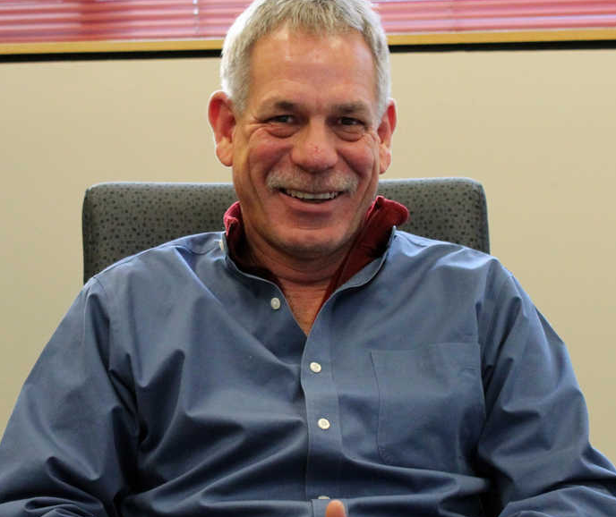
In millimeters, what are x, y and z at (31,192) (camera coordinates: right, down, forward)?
(-639, -152, 2436)

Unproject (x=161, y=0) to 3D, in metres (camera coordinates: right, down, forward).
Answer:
(-0.34, -0.59, 2.45)

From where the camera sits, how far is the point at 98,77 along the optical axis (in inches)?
93.5

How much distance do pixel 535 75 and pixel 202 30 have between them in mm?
755

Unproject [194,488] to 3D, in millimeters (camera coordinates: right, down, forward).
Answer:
(-147, 300, 1369)

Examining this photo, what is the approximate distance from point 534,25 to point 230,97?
95cm

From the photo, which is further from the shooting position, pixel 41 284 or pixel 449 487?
pixel 41 284

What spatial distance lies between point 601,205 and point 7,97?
1.34 metres

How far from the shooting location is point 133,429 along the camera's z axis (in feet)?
4.63

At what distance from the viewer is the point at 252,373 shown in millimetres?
1409

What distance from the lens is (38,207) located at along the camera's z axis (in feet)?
7.99

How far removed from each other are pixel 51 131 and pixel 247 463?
4.21 feet

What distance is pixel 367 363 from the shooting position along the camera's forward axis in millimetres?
1409

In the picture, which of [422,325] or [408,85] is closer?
[422,325]

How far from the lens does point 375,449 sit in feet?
4.46

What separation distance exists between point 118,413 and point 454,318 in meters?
0.46

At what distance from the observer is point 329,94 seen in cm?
145

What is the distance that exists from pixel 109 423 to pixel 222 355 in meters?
0.17

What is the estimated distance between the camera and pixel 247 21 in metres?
1.50

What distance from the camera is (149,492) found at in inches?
54.2
